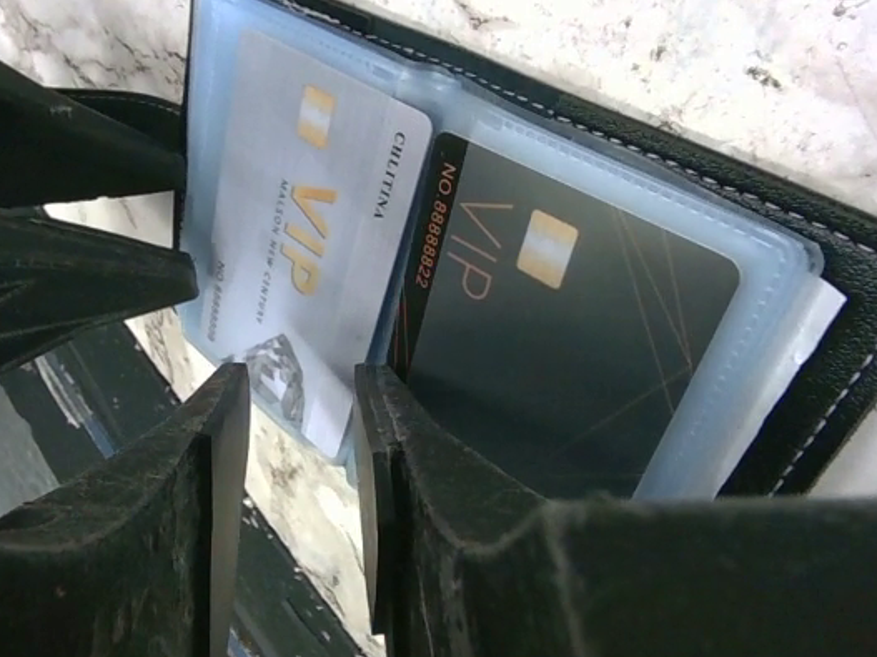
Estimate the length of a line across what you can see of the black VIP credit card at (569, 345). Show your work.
Physical size: about 5.2 cm
Edge pixels: (406, 271), (681, 396)
Size in pixels = sqrt((681 - 406)^2 + (396 - 271)^2) = 302 px
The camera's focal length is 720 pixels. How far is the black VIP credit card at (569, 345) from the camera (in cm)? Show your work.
Depth = focal length * physical size / size in pixels = 720 * 5.2 / 302 = 12.4 cm
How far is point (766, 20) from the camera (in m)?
0.10
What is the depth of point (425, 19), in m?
0.14
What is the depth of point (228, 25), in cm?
15.8
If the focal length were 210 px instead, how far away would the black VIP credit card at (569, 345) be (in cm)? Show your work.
Depth = focal length * physical size / size in pixels = 210 * 5.2 / 302 = 3.6 cm
